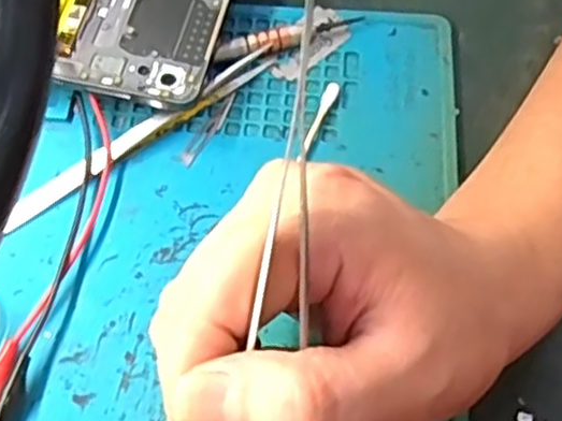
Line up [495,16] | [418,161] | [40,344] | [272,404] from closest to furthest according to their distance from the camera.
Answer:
[272,404] → [40,344] → [418,161] → [495,16]

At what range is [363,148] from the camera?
31.3cm

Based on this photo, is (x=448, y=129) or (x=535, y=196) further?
(x=448, y=129)

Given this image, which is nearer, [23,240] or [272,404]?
[272,404]

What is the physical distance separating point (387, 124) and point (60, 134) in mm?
135

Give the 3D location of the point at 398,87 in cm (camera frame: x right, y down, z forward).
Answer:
(4.9, -5.2, 32.5)

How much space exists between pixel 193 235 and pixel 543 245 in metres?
0.126

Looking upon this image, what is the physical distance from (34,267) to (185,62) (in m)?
0.103

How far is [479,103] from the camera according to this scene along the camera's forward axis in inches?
12.87

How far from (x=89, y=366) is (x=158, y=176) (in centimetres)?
8.1

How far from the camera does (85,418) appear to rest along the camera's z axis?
0.259 meters

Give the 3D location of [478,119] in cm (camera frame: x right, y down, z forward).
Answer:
(8.1, -3.8, 32.4)

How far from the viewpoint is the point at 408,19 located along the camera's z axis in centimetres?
34.1

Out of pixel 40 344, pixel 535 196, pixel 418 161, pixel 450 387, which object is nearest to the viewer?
pixel 450 387

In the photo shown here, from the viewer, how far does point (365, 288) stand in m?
0.187

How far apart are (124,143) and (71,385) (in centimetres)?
9.9

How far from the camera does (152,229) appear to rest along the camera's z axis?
29.3 cm

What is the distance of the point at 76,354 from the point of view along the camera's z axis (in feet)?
0.883

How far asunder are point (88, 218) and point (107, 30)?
0.083 metres

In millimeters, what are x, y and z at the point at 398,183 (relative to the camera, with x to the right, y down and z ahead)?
(46, -11, 308)

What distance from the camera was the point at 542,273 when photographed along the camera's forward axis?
0.757ft

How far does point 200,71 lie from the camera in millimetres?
306
